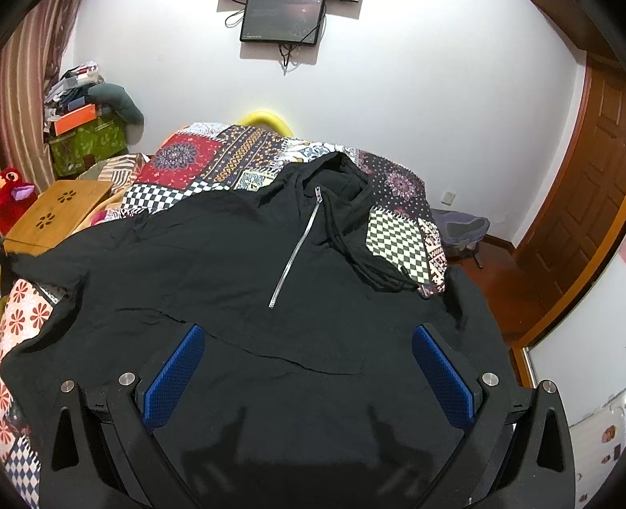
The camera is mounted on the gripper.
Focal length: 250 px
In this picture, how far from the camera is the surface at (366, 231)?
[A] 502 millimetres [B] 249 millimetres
[A] 502 millimetres
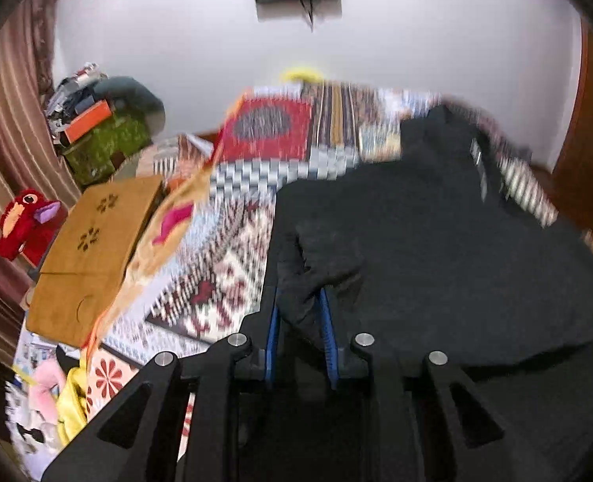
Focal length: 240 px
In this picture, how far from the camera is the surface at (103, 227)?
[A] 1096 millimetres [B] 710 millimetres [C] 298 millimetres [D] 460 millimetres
[D] 460 millimetres
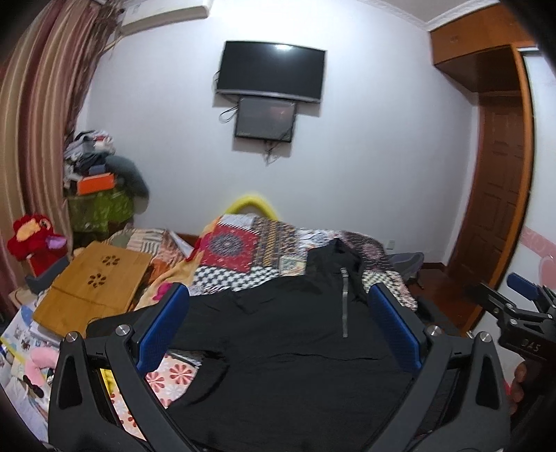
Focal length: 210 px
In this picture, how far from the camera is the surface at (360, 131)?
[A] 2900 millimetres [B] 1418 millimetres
[B] 1418 millimetres
